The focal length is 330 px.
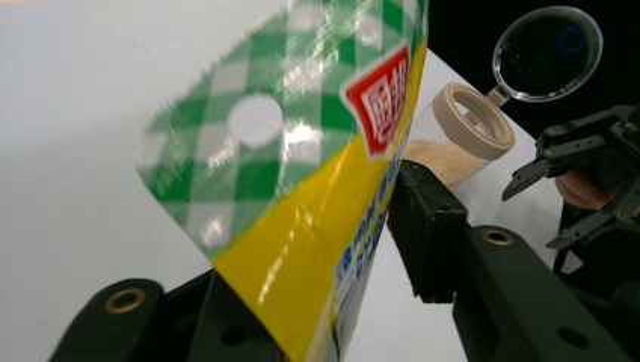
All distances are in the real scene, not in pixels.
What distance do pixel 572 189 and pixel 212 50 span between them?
14.24 inches

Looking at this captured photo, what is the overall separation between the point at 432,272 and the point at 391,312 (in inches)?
7.24

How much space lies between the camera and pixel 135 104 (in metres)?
0.249

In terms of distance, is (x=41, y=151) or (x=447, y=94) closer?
(x=41, y=151)

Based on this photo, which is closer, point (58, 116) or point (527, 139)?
point (58, 116)

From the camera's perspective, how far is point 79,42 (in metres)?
0.258

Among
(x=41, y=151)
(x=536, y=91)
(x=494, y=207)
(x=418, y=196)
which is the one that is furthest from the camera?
(x=494, y=207)

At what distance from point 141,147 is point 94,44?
0.358 feet

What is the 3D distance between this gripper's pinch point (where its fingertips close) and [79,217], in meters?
0.168

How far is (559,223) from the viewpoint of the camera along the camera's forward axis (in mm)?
422

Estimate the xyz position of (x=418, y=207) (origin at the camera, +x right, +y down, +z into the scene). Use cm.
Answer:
(2.5, 0.7, 8.0)

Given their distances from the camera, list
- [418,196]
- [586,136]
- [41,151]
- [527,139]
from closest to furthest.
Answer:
[418,196] < [41,151] < [586,136] < [527,139]

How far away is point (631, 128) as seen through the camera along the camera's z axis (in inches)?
9.76

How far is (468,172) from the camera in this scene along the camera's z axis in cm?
29.4

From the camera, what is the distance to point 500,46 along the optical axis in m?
0.300

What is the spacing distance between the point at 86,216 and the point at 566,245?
1.021 ft

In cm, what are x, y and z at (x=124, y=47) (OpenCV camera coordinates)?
(-16.5, -11.3, 27.6)

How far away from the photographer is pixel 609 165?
26.1cm

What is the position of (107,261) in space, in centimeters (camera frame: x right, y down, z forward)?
(-11.8, 4.6, 18.2)

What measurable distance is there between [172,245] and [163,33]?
214mm

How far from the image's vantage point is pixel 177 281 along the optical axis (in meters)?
0.191

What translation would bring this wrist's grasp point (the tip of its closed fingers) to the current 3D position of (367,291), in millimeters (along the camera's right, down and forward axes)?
(26, 77, 132)

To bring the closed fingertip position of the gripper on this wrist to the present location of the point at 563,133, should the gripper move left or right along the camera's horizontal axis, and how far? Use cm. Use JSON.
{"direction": "right", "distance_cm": 18.9}

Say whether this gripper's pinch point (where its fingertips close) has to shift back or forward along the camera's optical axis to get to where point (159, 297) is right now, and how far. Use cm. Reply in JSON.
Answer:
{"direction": "back", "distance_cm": 5.1}

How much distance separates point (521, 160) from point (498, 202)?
133 mm

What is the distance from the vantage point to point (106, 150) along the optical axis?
0.218m
